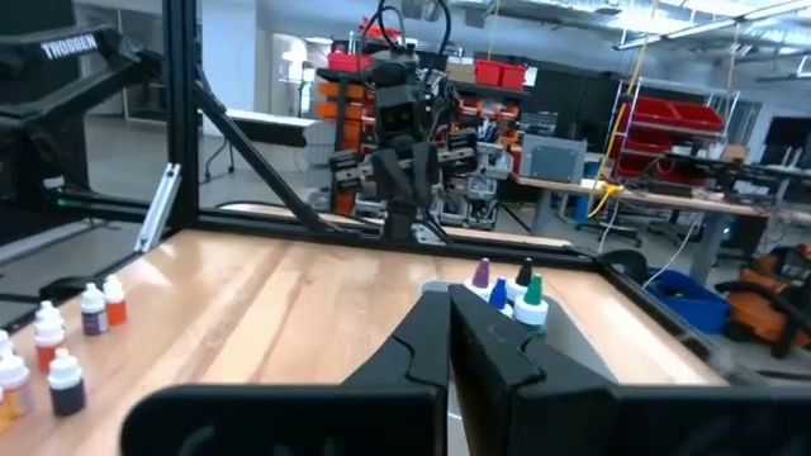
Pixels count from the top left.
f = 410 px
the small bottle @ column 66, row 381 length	4.9 centimeters
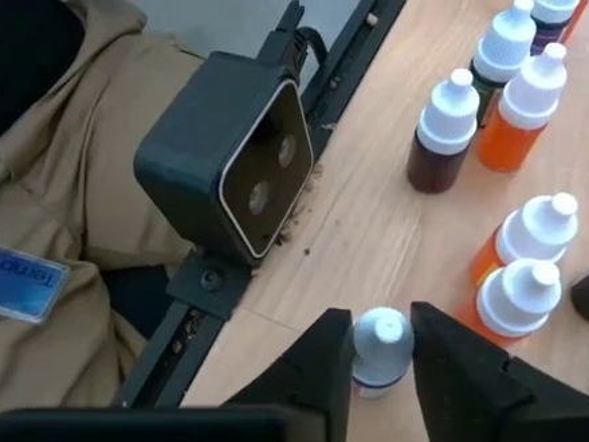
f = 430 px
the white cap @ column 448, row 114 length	2.5 centimeters
